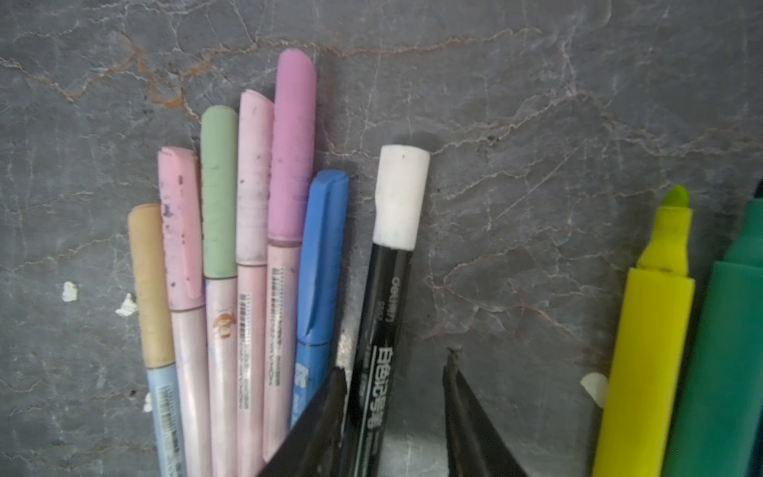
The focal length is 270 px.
Left or right of the gripper: the yellow pen at (x=648, y=351)?
Answer: Should be right.
The white cap: nearer than 10 centimeters to the end effector's fingertips? Answer yes or no.
Answer: Yes.
Along the approach axis only, how far from the fingertips to the black pen at (x=380, y=330)?
Answer: 0.6 centimeters forward.
how much do we translate the arm in the plane perpendicular to the gripper's axis to target the black pen at (x=380, y=330)
Answer: Jog 0.3 centimeters left and 1.8 centimeters up.
